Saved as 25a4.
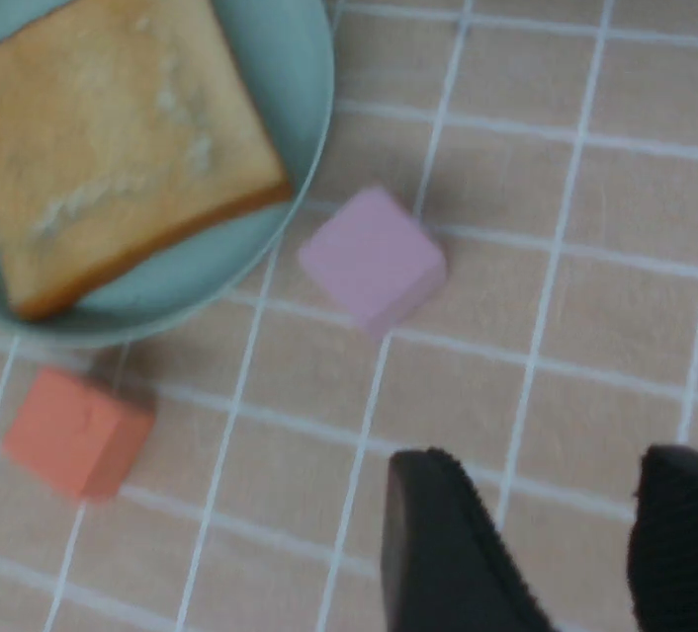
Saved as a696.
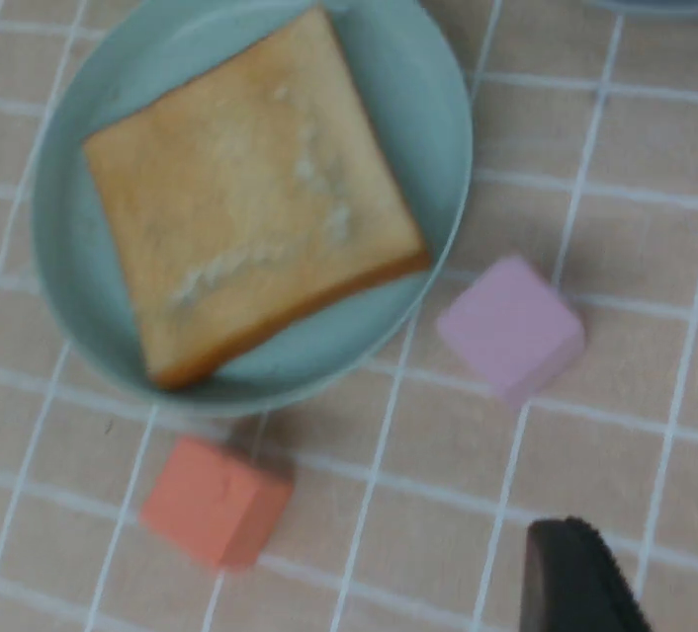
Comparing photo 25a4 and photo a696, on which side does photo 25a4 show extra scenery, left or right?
right
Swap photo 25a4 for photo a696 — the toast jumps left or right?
right
